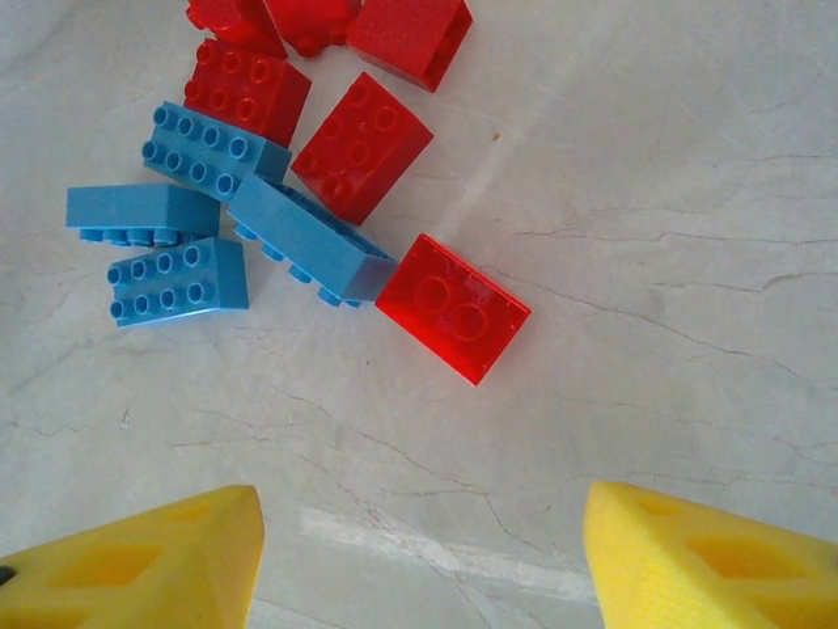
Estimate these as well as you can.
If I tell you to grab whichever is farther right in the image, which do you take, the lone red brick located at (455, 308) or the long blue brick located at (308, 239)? the lone red brick
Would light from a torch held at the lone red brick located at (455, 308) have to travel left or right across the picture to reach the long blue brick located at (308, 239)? left
